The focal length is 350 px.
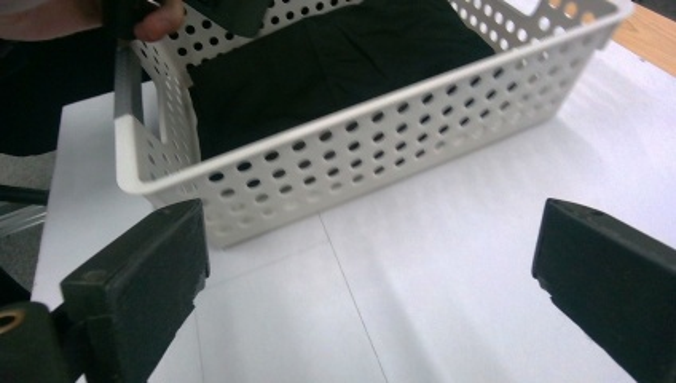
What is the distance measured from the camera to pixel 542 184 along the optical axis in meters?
0.226

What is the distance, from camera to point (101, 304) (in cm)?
5.6

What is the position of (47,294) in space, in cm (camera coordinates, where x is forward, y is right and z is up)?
(22.9, -19.3, -6.8)

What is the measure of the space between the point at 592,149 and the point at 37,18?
34.3 cm

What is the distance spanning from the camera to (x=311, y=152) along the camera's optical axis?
183 mm

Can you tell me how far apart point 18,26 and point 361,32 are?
0.759 ft

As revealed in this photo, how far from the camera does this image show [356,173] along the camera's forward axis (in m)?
0.212

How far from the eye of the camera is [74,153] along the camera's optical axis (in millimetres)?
307

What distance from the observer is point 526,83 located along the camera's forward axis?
0.207m

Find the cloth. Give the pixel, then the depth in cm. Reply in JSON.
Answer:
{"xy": [335, 55], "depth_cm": 30.3}

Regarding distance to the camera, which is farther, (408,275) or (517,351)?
(408,275)

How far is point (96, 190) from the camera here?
0.914ft

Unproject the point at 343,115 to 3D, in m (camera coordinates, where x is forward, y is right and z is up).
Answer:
(0.168, 0.003, 0.037)

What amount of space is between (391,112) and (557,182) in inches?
5.07

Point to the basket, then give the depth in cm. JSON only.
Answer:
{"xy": [375, 134], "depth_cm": 19.0}

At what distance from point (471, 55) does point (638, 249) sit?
0.245 meters

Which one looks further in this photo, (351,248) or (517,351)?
(351,248)

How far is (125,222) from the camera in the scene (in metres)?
0.256

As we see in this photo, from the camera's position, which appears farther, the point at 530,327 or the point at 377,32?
the point at 377,32
